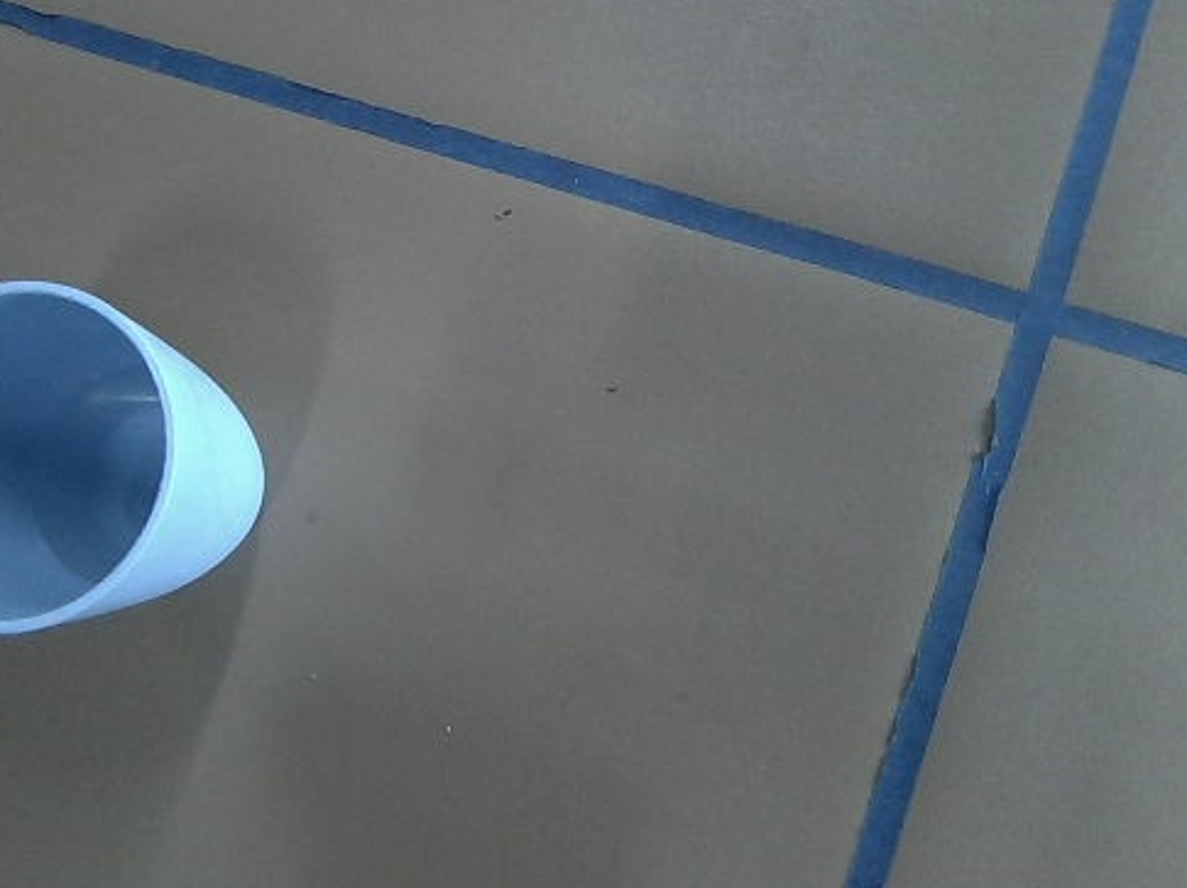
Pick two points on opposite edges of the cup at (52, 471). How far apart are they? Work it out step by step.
True size ≈ 7.8 cm
Edges: (5, 281), (88, 616)
Apparent size = √((88 − 5)² + (616 − 281)²) = 345 px
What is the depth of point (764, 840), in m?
0.316
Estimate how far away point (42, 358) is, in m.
0.295
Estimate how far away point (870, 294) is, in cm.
33.4
